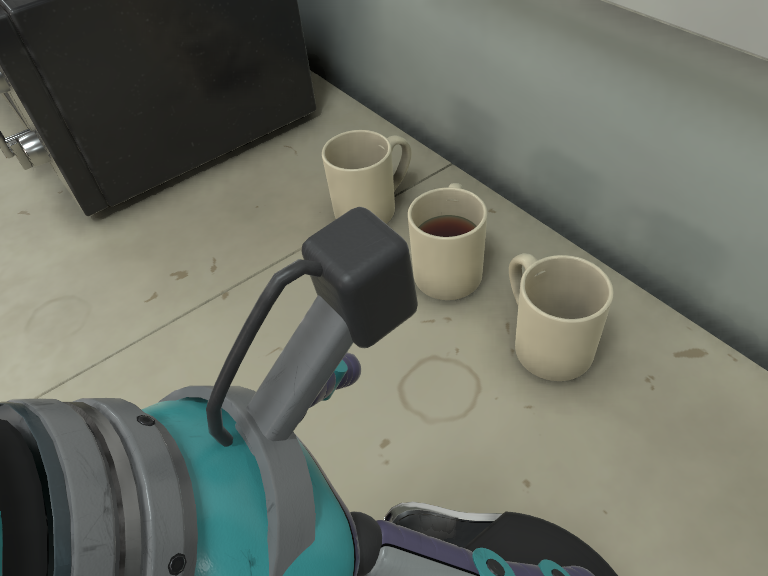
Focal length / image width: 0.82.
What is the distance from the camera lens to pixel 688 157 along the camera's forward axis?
1.872 ft

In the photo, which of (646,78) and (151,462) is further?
(646,78)

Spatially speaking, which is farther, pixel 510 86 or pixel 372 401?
pixel 510 86

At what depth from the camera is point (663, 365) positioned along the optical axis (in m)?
0.606

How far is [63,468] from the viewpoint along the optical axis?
113mm

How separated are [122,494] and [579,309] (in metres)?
0.554

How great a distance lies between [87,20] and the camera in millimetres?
677

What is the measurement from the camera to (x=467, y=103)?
2.589ft

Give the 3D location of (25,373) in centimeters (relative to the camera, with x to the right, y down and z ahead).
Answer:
(-37.6, 9.0, 66.2)

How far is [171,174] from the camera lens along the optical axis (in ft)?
2.769

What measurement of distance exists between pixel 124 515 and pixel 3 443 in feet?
0.083

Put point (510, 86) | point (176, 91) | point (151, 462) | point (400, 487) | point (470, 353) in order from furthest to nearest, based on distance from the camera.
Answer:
point (176, 91) → point (510, 86) → point (470, 353) → point (400, 487) → point (151, 462)

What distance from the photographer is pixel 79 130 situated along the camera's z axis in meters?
0.737

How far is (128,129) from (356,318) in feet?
2.420

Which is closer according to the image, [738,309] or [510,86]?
[738,309]

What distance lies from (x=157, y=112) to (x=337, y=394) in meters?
0.433

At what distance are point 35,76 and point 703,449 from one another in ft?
2.487

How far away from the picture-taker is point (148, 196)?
850 millimetres

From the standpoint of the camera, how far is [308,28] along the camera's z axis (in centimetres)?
102.4

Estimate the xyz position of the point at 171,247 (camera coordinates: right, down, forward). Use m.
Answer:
(-0.262, -0.050, 0.777)

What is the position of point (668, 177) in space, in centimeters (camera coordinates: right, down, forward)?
(27.0, -10.5, 60.0)

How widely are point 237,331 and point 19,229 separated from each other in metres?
0.372

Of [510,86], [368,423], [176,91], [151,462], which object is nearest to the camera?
[151,462]
